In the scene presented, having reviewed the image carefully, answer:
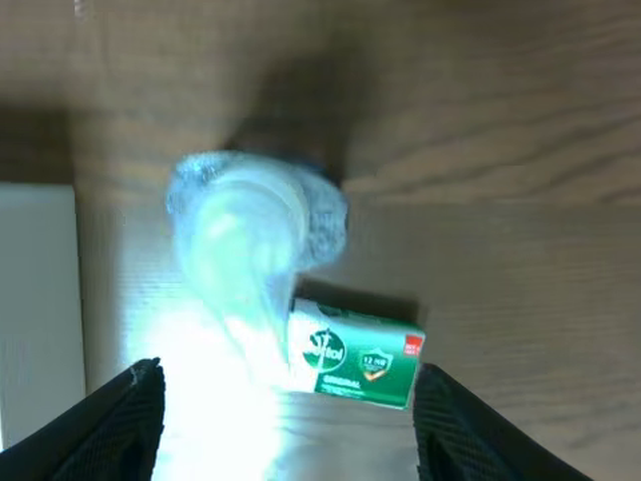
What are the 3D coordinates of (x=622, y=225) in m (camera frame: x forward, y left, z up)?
(0.295, -0.195, 0.010)

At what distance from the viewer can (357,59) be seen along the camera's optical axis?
0.265 m

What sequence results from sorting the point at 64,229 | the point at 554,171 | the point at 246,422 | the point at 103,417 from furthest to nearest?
the point at 246,422
the point at 554,171
the point at 64,229
the point at 103,417

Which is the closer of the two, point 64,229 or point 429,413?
point 429,413

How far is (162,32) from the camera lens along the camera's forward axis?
0.837 feet

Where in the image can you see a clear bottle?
(249, 254)

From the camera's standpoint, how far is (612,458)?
333 millimetres

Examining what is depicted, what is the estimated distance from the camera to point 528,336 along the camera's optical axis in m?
0.309

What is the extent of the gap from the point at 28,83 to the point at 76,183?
2.67 inches

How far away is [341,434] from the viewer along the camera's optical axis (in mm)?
319

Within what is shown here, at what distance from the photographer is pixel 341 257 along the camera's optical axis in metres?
0.291

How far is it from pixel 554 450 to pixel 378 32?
31.7 centimetres

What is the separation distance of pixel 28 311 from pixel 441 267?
24.9cm

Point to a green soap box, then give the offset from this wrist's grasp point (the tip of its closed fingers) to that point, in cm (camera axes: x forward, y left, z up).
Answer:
(355, 354), offset (18.5, -3.0, -3.8)

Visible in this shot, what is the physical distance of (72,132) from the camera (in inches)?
10.42

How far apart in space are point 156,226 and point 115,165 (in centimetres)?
4.7

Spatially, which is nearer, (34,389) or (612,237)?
(34,389)

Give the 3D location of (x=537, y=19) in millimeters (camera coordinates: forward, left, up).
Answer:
(266, -128, 131)

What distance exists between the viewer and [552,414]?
1.060ft
